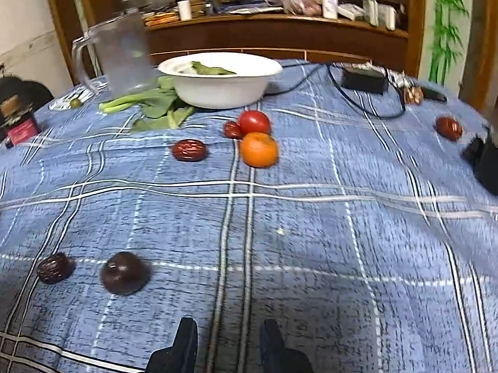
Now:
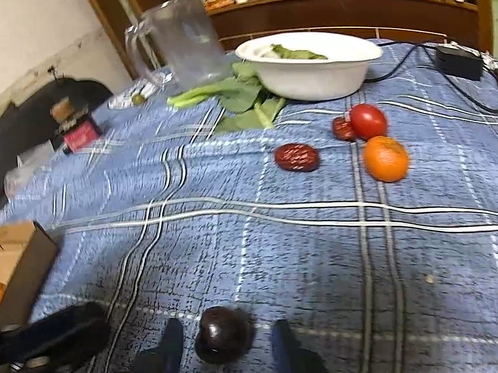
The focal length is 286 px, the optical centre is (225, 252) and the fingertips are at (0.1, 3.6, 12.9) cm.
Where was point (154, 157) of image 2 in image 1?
[81, 149]
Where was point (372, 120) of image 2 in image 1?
[257, 123]
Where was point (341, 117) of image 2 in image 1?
[232, 121]
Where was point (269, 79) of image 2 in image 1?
[183, 91]
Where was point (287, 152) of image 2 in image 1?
[181, 145]
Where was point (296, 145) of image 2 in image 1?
[189, 140]
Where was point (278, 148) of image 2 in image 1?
[175, 143]
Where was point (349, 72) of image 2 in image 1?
[250, 85]
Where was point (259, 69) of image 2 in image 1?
[176, 82]
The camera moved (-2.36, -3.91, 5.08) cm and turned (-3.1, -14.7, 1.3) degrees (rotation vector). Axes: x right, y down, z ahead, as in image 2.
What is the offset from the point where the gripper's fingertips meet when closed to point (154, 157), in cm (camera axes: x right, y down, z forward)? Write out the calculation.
Match in image 1: (81, 149)
Lens distortion: too large to triangulate
Estimated depth ~ 27.6 cm
Right of the camera ~ -7.3 cm
Down from the camera ~ -9.8 cm
From the fingertips = (right, down, depth) - fingertips = (-7.3, -9.8, 27.6) - (0.1, 3.6, 12.9) = (-7.4, -13.4, 14.7) cm
Between the fingers? no
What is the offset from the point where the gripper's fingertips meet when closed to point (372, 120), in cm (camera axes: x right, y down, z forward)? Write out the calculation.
Match in image 1: (257, 123)
Lens distortion: too large to triangulate
Estimated depth ~ 17.9 cm
Right of the camera ~ 11.2 cm
Down from the camera ~ -10.1 cm
From the fingertips = (right, down, depth) - fingertips = (11.2, -10.1, 17.9) - (0.1, 3.6, 12.9) = (11.1, -13.7, 5.0) cm
Between the fingers? no
